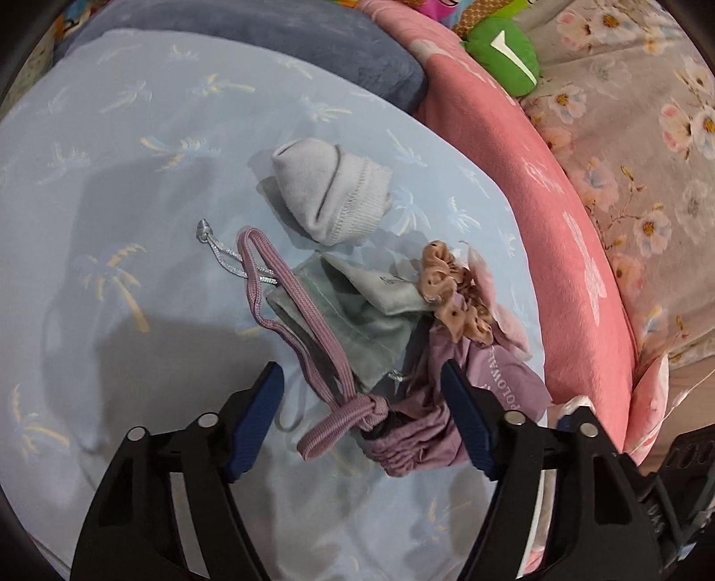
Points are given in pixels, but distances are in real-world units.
the spot at (338, 153) / the spot at (136, 240) distance: 4.3 in
distance between the spot at (509, 397) and the spot at (175, 246): 8.6 in
the spot at (258, 447) → the spot at (186, 478) length: 1.3 in
